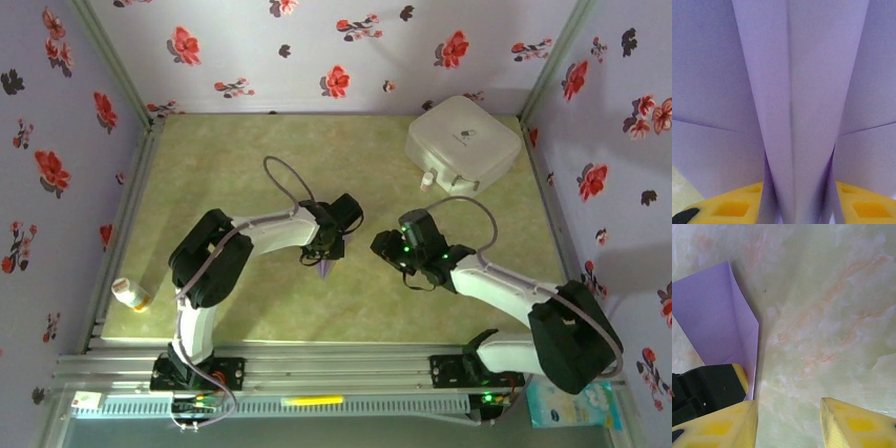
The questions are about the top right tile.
[request] by how far is the plane at column 798, row 98 above or below the gripper axis in the wrist cam image
a) down by 1.8 inches
b) up by 1.8 inches
[reply] b
